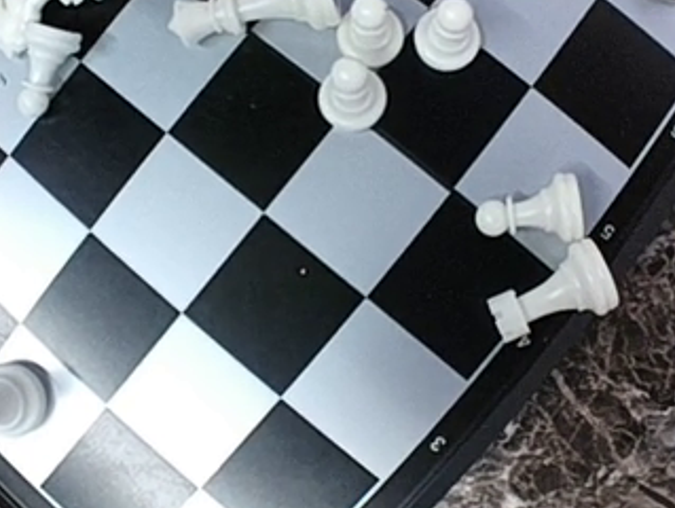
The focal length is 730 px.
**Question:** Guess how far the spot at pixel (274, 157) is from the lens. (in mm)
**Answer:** 172 millimeters

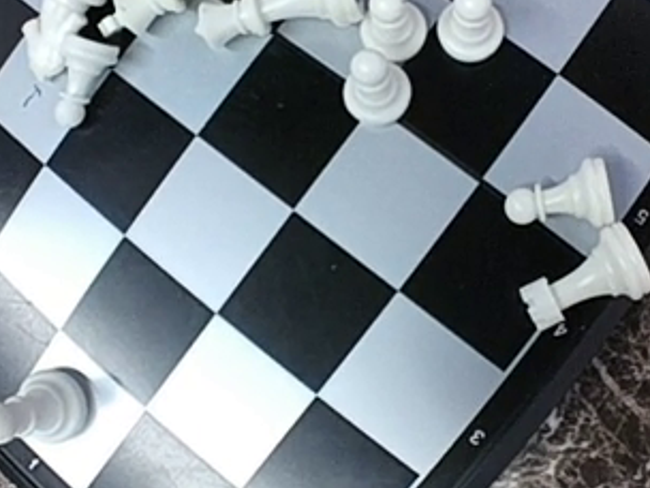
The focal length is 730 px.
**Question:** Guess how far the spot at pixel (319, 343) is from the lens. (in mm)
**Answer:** 173 millimeters

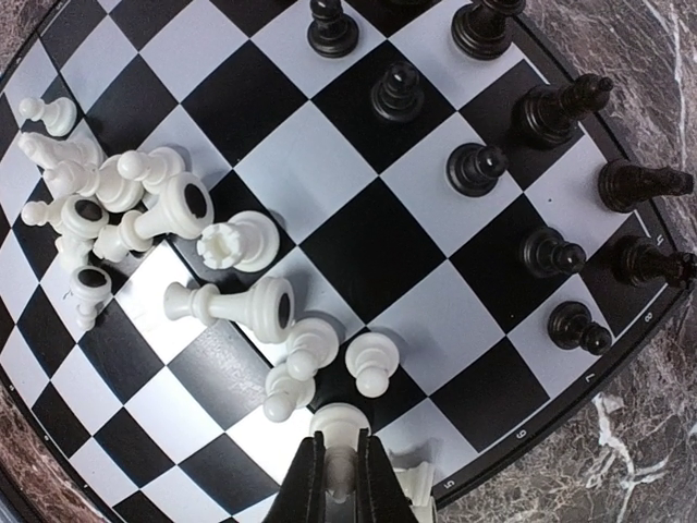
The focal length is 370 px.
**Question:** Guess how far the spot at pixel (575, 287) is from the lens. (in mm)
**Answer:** 104 millimeters

